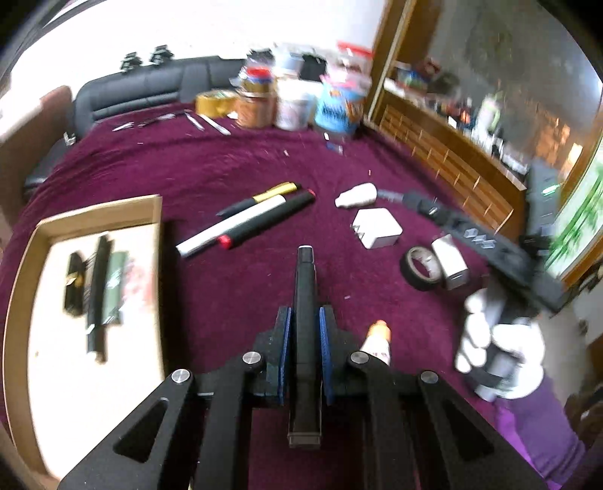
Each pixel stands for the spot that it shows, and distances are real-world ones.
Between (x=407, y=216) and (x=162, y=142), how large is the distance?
1.520ft

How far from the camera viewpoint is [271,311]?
0.654 ft

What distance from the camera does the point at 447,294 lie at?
255 mm

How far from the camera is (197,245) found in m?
0.21

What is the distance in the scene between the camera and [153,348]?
0.15 m

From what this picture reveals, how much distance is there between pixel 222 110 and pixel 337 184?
0.35 m

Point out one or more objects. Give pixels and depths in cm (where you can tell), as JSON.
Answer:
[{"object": "cardboard box", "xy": [98, 213]}, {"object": "red-tipped black marker", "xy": [275, 218], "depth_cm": 26.4}, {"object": "white marker", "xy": [221, 229], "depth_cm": 23.0}, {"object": "yellow pen", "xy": [273, 189], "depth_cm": 29.8}, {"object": "orange-capped bottle", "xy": [377, 339]}]

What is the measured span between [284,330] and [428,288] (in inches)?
8.70

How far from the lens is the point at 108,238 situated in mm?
190

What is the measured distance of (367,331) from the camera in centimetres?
20.5

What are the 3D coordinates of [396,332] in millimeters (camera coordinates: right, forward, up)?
(95, 210, -78)

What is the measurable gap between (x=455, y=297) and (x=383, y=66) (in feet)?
5.13

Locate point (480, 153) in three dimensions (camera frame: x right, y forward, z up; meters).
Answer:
(0.734, 0.676, 0.416)

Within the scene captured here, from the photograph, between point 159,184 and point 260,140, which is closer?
point 159,184

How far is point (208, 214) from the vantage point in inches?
10.07

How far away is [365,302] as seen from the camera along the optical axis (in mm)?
225

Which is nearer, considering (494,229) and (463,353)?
(463,353)

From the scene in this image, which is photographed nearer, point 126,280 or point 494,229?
point 126,280
